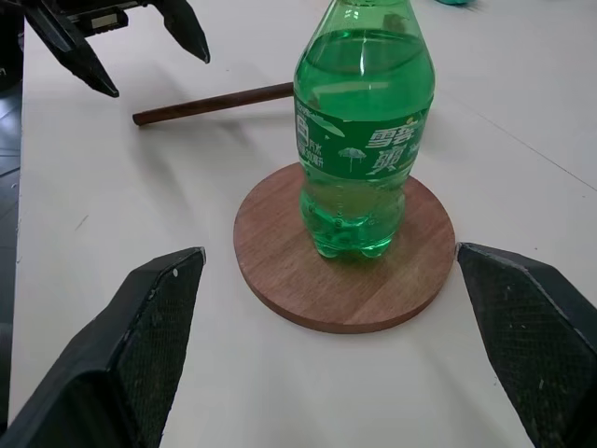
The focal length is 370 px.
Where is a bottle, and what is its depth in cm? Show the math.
Pixel: (362, 140)
Edges: (296, 129), (423, 129)
Size in the image = 423 - 296 = 127 px
True size ≈ 5.4 cm
Depth = focal length · true size / size in the image = 370 · 5.4 / 127 = 15.7 cm
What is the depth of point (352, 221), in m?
0.193
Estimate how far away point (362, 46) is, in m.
0.136
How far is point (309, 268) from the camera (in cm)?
21.9
